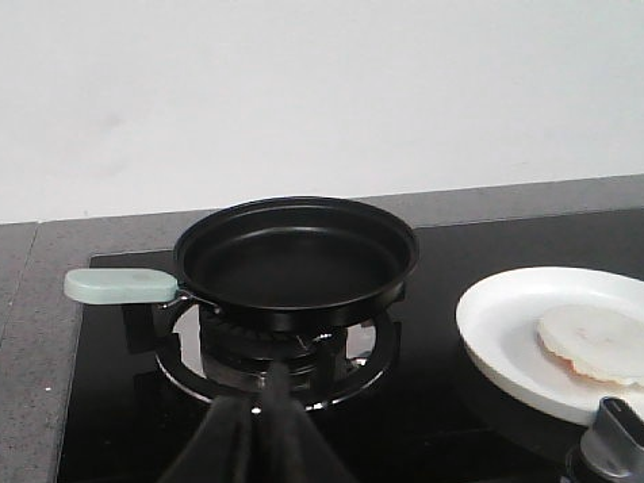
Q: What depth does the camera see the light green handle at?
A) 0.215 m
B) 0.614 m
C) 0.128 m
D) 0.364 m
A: D) 0.364 m
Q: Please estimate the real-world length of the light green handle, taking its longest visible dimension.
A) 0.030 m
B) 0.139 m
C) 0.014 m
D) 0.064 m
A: D) 0.064 m
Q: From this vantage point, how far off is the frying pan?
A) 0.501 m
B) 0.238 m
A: A) 0.501 m
